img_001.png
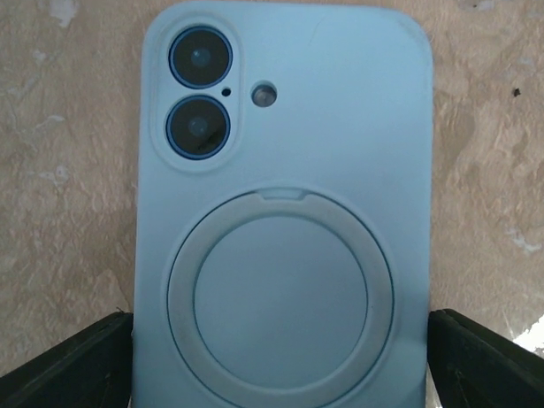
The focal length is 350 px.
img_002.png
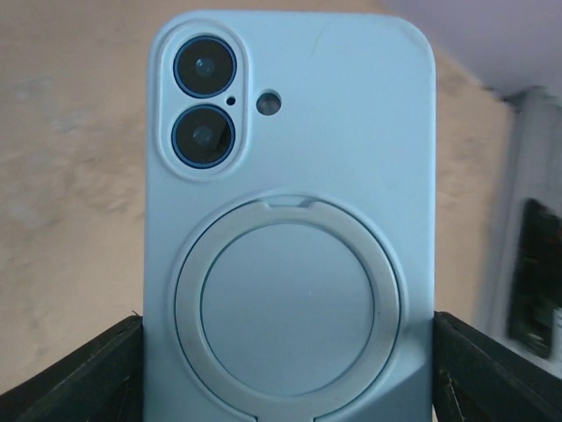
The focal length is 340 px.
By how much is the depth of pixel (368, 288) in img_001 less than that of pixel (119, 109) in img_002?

203 millimeters

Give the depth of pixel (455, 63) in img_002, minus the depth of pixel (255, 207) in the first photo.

404 millimeters

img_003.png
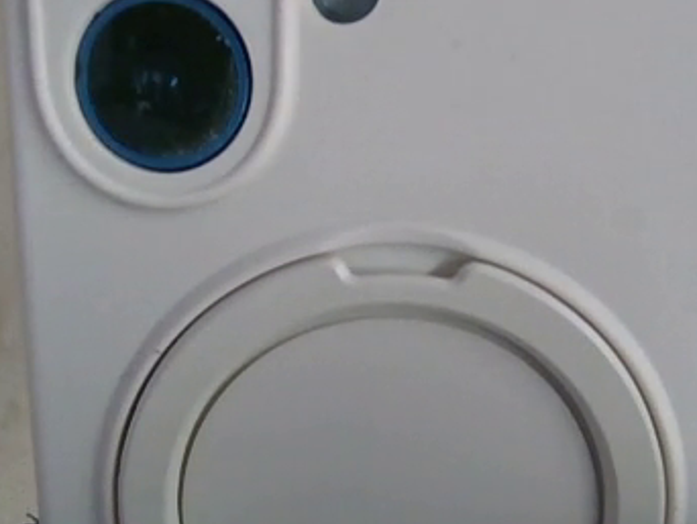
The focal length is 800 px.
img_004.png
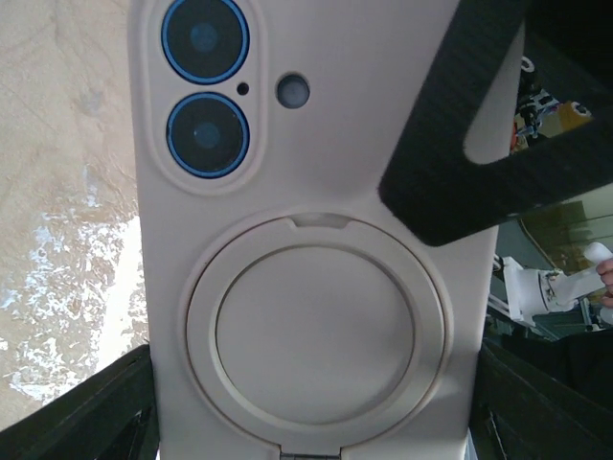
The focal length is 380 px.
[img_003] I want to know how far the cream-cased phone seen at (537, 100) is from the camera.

Approximately 69 millimeters

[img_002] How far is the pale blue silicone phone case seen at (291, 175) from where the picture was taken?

Approximately 86 millimeters

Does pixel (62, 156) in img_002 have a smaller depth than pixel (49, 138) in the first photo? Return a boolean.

False

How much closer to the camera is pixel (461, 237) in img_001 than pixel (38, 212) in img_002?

149 millimeters

